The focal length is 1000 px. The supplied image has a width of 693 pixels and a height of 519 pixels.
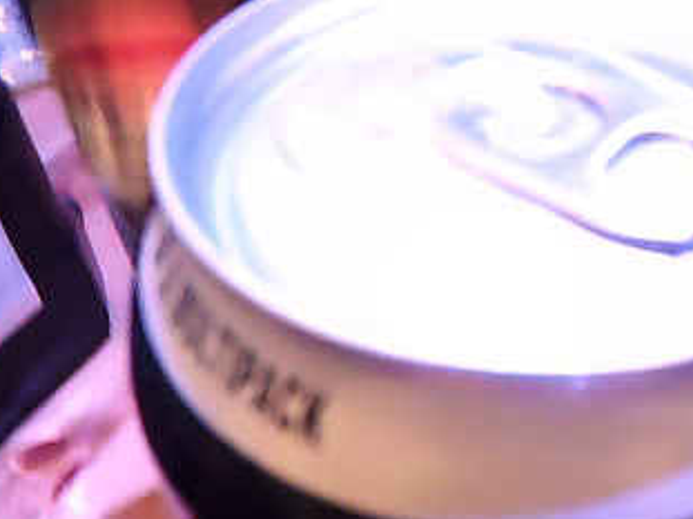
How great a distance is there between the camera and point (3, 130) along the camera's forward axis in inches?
13.87

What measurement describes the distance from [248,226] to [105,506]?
0.980ft

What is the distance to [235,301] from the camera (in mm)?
60

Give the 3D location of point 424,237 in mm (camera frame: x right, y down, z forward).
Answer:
(5, -1, 63)

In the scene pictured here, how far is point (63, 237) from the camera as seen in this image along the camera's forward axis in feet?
1.249

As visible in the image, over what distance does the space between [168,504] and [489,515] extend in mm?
302

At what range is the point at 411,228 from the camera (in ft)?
0.209

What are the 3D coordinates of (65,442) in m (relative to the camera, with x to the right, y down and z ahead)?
(-0.097, 0.064, 0.369)

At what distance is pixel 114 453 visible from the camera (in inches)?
14.23

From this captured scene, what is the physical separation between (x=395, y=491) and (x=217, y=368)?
0.52 inches

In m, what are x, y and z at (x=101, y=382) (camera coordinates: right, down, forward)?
(-0.090, 0.046, 0.389)

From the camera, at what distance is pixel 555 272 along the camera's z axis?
0.194 ft

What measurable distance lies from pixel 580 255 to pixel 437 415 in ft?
0.047

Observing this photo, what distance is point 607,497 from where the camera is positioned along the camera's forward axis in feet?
0.177

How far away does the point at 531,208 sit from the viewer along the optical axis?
64 mm

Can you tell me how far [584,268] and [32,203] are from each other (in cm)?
32.8

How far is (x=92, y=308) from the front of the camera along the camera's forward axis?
39.7 centimetres
